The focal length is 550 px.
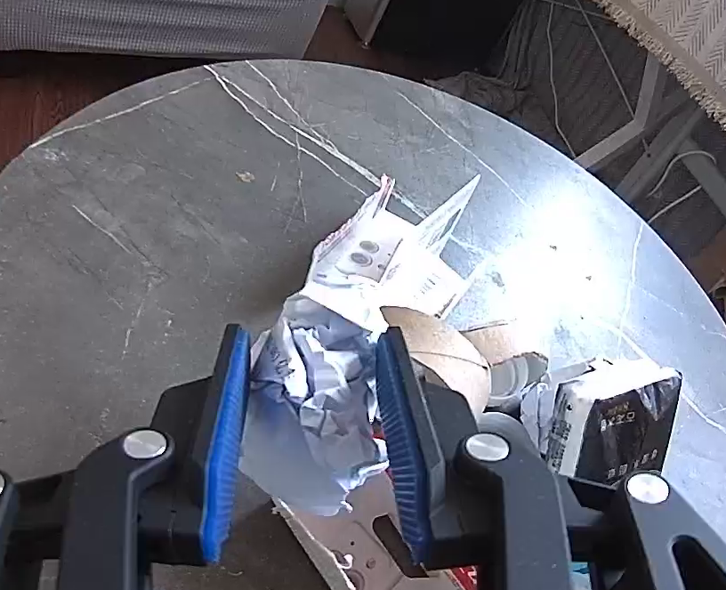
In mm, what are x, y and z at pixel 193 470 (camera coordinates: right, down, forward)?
(-25, 27, 77)

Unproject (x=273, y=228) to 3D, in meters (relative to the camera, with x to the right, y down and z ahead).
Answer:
(-0.039, -0.029, 0.236)

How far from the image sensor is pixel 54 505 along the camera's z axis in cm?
6.8

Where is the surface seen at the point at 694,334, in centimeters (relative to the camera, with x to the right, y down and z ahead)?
(23.1, 3.6, 33.1)

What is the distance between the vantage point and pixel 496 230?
11.98 inches

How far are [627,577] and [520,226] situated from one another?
0.273 m

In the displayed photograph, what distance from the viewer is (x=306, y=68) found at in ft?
1.067

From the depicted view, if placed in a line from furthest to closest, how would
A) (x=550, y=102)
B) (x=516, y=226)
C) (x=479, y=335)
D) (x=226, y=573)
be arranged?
(x=550, y=102) → (x=516, y=226) → (x=479, y=335) → (x=226, y=573)

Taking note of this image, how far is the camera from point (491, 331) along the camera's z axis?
7.95 inches

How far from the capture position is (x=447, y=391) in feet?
0.332

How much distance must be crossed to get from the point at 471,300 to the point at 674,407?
113mm

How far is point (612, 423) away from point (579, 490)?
0.100m

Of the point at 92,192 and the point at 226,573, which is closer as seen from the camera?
the point at 226,573

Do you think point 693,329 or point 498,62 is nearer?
point 693,329

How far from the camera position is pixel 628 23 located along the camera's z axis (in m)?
0.833

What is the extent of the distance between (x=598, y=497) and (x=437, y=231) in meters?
0.161

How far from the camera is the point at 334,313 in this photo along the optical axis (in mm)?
124

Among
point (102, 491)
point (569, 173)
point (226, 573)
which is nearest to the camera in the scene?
point (102, 491)

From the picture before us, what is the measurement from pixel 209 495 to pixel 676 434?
281 millimetres

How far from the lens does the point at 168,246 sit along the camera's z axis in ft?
0.678

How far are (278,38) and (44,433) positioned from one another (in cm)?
102.3

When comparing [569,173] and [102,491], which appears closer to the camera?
[102,491]

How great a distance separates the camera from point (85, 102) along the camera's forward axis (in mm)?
925
